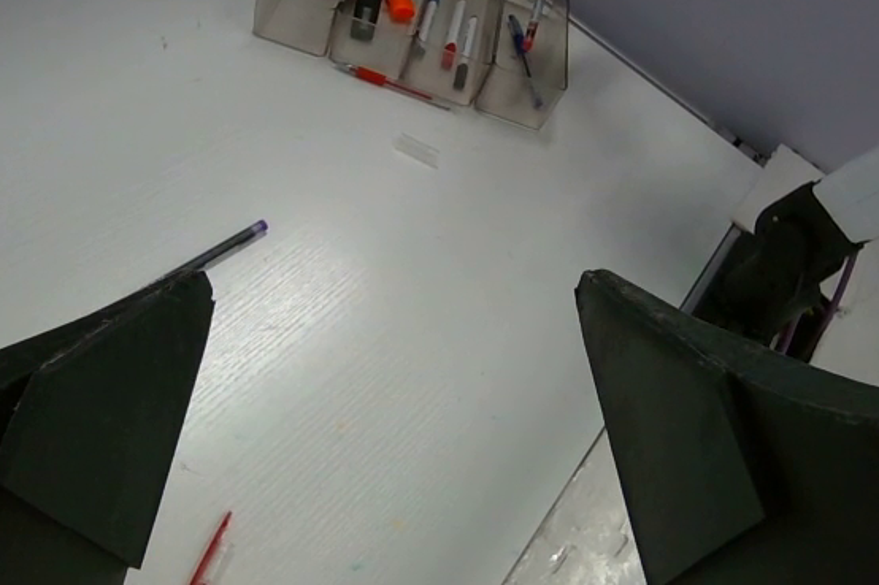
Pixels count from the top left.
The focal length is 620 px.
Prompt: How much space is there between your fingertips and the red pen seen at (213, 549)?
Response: 291 millimetres.

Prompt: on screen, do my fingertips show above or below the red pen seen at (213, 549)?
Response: Above.

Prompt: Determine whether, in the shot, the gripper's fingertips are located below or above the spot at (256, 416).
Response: Above.

